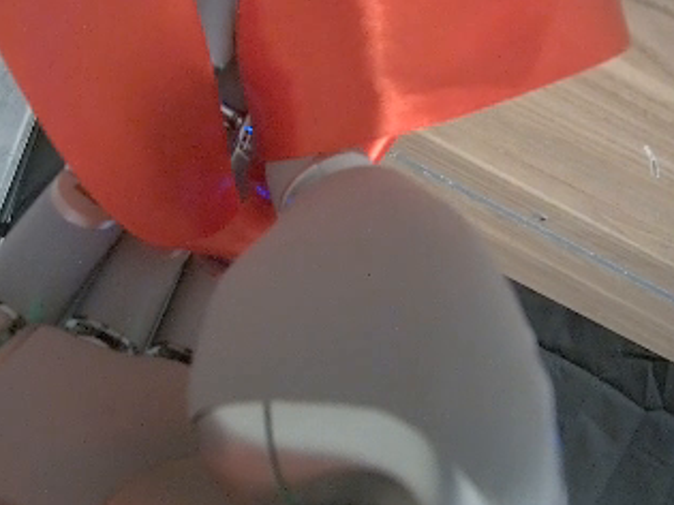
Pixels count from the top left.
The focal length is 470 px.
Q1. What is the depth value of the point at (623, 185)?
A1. 35.7 centimetres

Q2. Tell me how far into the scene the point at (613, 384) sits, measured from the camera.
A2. 94.3 centimetres

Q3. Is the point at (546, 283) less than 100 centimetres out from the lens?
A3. yes

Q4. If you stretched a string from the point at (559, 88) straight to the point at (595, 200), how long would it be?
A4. 14.8 centimetres

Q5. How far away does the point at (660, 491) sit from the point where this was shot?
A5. 96.8 centimetres

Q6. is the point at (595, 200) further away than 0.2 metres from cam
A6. yes

